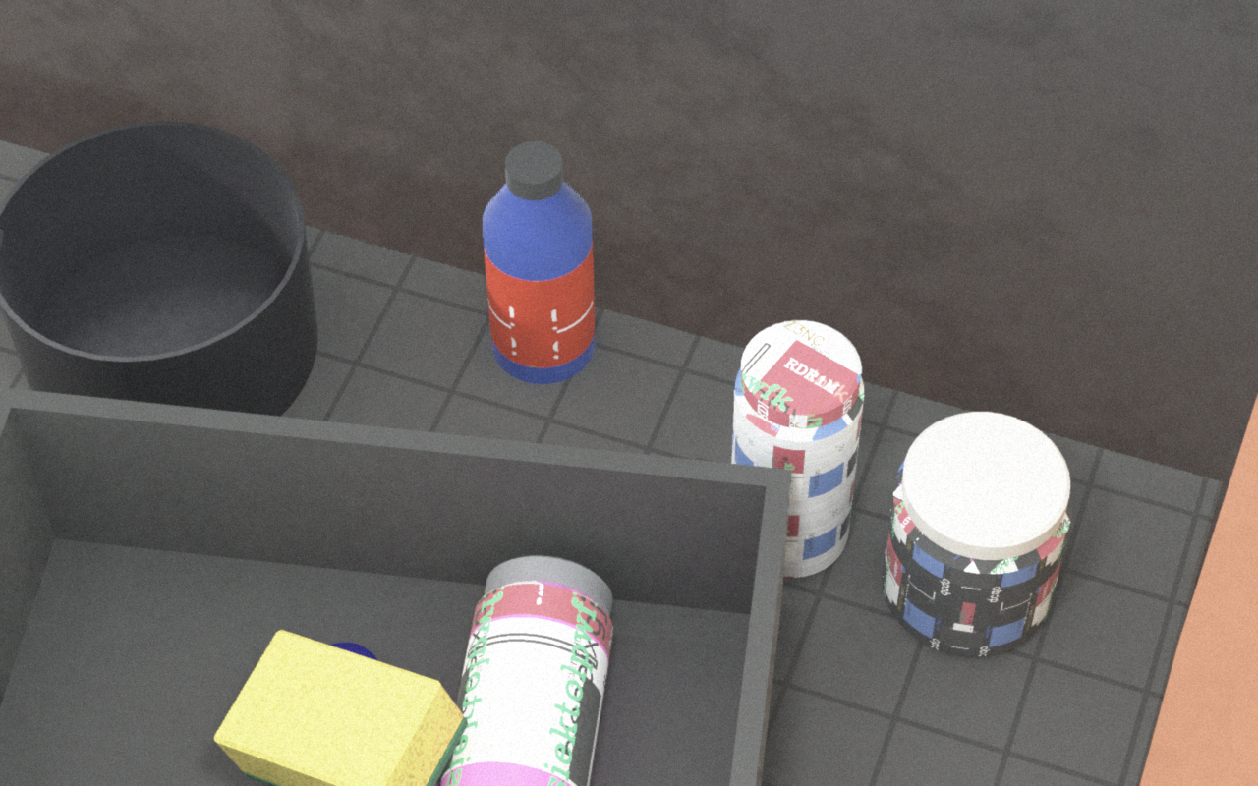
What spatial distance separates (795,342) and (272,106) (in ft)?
1.958

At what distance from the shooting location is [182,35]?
1687 mm

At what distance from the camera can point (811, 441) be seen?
4.031ft

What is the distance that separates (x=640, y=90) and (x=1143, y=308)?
0.340m

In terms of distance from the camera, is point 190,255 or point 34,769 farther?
point 190,255

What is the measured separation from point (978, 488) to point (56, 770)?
0.480m

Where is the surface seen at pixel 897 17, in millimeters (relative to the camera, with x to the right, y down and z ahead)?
(154, -215, 1444)

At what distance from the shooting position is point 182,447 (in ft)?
4.138

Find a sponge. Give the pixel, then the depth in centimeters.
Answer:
[338, 720], 118.1 centimeters

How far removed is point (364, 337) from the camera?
1.432m

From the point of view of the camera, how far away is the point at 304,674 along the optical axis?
120.2 cm

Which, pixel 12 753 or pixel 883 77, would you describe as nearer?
pixel 12 753

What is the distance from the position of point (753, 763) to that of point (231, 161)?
49.5 centimetres

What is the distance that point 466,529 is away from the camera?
50.63 inches

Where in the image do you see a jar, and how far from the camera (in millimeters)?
(534, 676), 1212 millimeters

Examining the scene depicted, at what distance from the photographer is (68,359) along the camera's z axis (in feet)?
4.300

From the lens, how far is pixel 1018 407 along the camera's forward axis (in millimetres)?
1678

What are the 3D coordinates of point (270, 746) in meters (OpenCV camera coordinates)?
(-0.168, 0.166, 1.184)

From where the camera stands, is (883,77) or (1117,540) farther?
(883,77)
